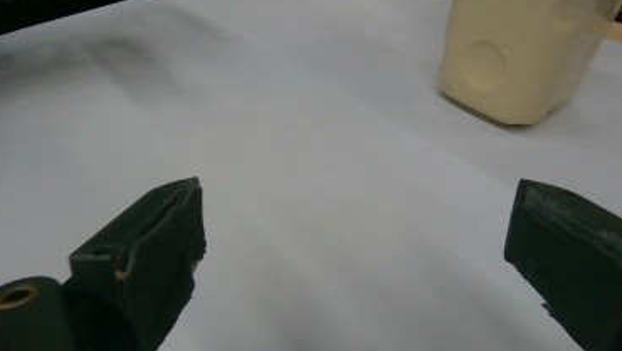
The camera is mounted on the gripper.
distance camera to the cup located at <525, 44> (metres): 0.21
depth at the spot at <427, 282> (metres): 0.18
viewer distance to the spot at <116, 199> (metres): 0.24
distance from the spot at <621, 242> to the spot at <219, 220> (metres): 0.19
the spot at <348, 128> distance from lens (metres): 0.27
